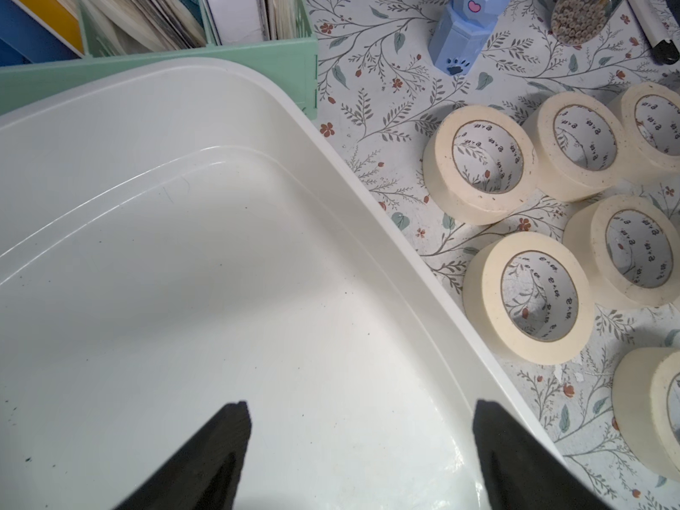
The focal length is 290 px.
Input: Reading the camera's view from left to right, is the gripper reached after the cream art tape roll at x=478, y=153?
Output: no
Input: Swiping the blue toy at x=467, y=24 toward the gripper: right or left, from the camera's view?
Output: left
